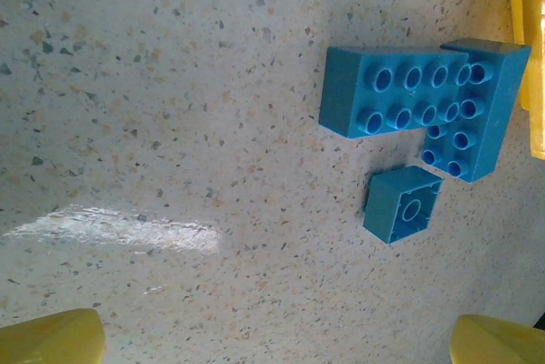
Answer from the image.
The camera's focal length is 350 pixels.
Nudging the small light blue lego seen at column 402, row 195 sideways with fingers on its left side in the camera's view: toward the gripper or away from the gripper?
away from the gripper
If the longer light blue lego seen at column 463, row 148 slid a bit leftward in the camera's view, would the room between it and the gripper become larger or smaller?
smaller
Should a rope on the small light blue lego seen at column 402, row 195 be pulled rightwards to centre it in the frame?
no
